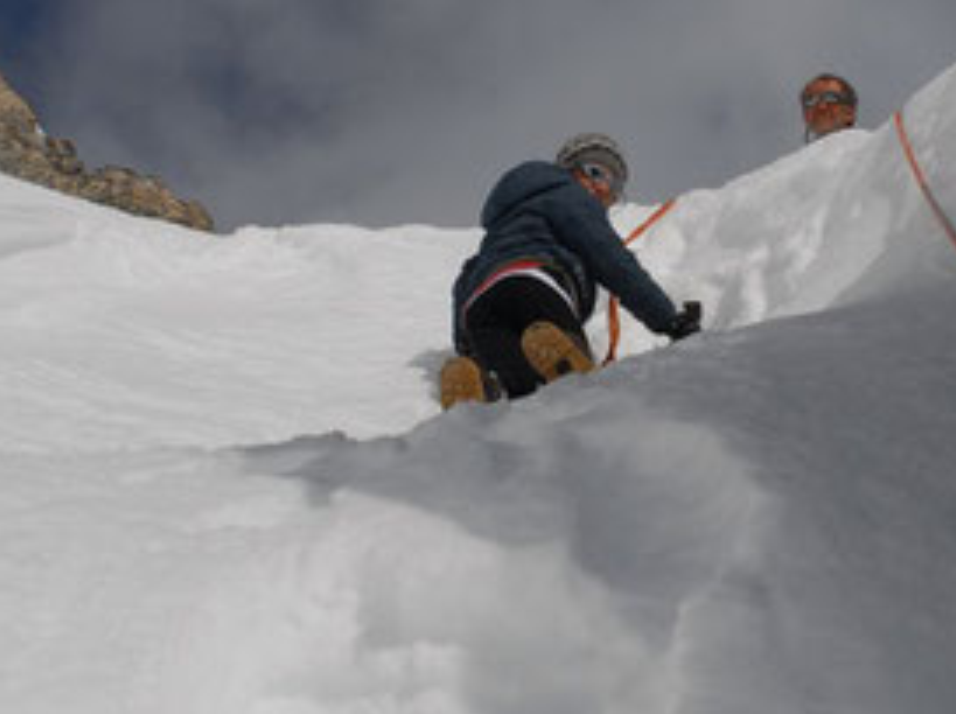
[request] Tell me the distance from the viewpoint to the person climbing at (548, 278). Give it in m.
[reply] 4.6
[request] If I drew a straight line from the dark jacket at (558, 243) to the person climbing at (548, 278), how long would it be in m?
[reply] 0.3
[request] Find the depth of the dark jacket. Give it in m.
[reply] 4.9
